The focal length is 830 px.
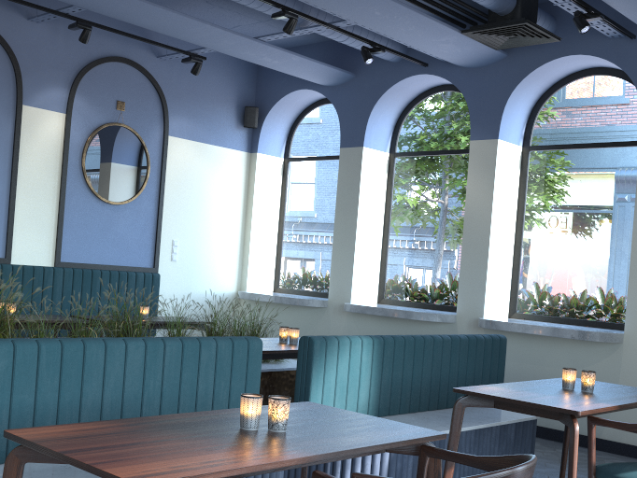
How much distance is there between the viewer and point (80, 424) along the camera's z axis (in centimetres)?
268

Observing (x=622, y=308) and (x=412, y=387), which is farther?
(x=622, y=308)

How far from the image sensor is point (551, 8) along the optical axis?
7704 millimetres

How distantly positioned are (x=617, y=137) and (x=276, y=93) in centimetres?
394

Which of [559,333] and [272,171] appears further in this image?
[272,171]

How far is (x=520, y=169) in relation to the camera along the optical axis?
8.30 m

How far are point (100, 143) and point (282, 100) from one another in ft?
7.89

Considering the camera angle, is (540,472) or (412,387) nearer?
(412,387)

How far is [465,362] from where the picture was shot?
19.1 ft

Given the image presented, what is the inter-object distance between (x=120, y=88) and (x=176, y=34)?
1.34m

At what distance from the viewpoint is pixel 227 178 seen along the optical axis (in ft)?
32.3

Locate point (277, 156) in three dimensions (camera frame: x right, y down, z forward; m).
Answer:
(-0.51, -1.02, 10.31)

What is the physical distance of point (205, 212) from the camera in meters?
9.58

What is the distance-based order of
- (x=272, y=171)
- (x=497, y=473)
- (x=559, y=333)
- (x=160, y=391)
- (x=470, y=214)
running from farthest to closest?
(x=272, y=171) → (x=470, y=214) → (x=559, y=333) → (x=160, y=391) → (x=497, y=473)

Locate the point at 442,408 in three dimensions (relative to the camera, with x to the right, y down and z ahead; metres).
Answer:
(0.83, 1.15, 5.63)

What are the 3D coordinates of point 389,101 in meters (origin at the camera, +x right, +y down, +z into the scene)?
(0.76, -1.47, 9.02)

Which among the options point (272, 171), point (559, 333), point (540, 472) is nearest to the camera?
point (540, 472)

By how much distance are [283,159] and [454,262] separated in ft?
9.14

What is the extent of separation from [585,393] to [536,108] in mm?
4159

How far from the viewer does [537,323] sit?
7580 mm

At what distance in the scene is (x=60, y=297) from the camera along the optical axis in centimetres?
807

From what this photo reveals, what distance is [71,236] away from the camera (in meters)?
8.24

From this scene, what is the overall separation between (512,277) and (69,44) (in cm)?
494
